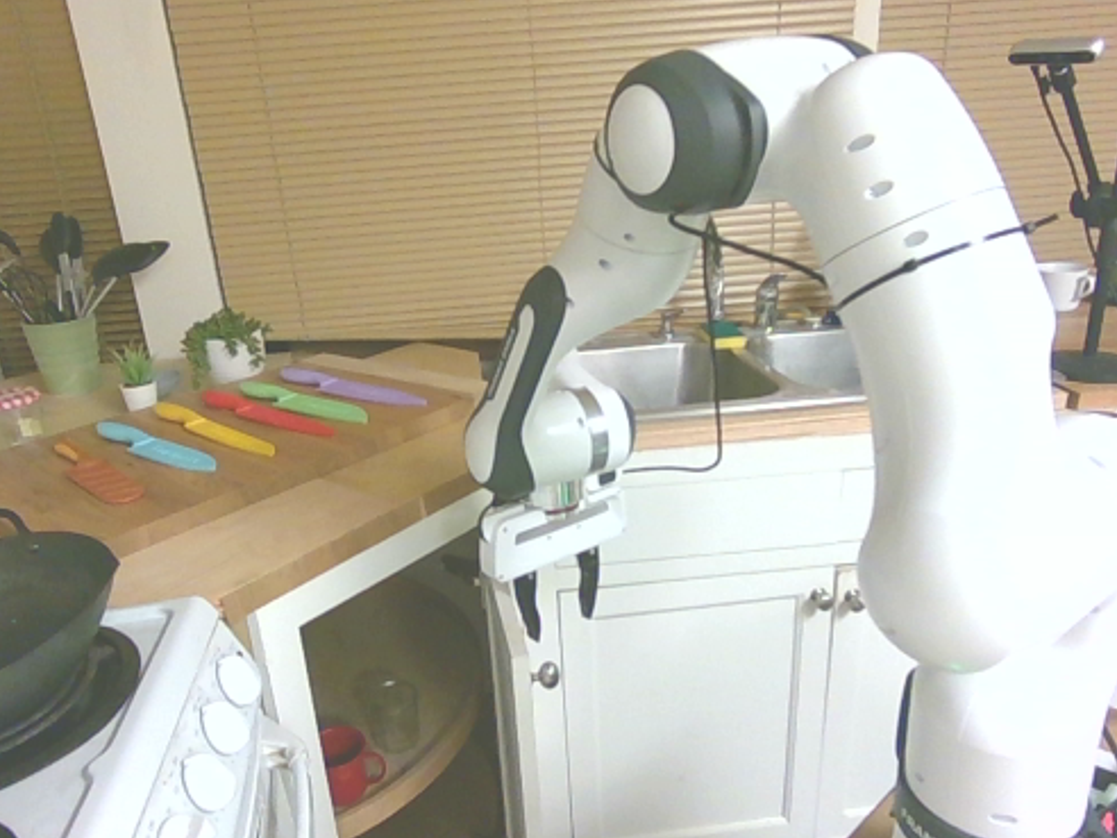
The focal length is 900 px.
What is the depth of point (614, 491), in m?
1.080
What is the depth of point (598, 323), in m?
0.781
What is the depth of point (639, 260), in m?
0.738
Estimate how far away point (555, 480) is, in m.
0.908
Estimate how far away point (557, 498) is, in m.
1.015
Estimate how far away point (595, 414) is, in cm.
91.0
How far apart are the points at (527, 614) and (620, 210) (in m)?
0.523
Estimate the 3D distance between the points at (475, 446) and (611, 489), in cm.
24.7
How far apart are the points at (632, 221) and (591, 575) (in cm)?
51.5
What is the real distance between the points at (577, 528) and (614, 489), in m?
0.064
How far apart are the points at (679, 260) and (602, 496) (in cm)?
38.5
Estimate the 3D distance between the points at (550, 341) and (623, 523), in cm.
38.3
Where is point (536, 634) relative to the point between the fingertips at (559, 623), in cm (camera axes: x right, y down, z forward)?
-2.9, 0.8, -3.3
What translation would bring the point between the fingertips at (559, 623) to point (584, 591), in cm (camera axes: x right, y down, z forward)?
3.2, -3.8, 0.8
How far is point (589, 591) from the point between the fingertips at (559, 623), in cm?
5.4
